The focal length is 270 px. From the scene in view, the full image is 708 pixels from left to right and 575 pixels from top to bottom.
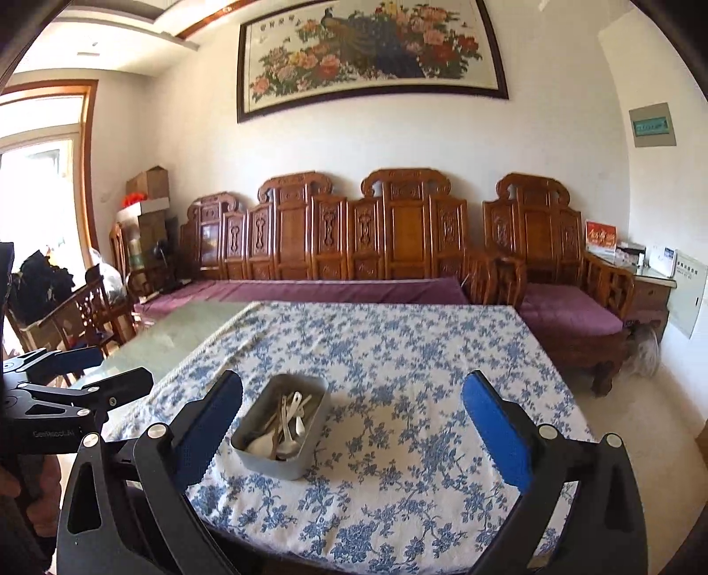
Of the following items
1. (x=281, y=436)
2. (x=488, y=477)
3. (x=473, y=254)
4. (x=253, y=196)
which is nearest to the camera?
(x=488, y=477)

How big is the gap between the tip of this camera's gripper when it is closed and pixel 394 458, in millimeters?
340

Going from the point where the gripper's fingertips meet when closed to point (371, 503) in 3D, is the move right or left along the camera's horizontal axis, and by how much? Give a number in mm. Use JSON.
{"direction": "right", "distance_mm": 26}

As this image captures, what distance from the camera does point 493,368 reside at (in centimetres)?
56.6

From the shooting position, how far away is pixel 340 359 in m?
0.655

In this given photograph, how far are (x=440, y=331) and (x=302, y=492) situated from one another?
0.569 meters

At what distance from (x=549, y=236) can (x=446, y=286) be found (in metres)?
0.760

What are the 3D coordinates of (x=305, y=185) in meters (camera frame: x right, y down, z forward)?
(-0.290, -0.709, 1.583)

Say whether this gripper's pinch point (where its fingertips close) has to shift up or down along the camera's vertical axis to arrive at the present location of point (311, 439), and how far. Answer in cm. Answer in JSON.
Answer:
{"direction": "down", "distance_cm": 18.8}

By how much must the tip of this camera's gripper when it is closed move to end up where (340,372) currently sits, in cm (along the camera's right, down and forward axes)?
(-2.8, 13.3, 48.4)

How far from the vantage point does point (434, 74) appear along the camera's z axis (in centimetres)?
117.3

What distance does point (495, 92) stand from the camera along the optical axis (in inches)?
44.29

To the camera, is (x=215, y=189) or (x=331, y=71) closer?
(x=331, y=71)

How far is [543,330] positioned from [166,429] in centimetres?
115.8

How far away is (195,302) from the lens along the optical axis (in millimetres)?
1107

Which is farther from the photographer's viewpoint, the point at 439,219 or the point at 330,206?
the point at 330,206

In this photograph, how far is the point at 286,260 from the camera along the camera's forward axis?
5.569ft

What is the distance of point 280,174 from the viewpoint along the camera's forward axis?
5.356 feet

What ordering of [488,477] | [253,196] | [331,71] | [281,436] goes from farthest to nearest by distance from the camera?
[253,196] > [331,71] > [281,436] > [488,477]

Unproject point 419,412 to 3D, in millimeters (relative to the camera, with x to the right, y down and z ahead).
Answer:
(126, 214, 473)

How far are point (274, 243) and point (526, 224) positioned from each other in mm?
1580

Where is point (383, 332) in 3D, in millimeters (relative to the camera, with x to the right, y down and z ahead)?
(90, 98, 772)

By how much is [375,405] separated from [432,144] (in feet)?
4.850

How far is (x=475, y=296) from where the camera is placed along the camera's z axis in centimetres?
117.0

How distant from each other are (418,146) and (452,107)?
13.87 inches

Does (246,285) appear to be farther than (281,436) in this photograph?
Yes

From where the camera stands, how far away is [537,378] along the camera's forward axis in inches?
19.73
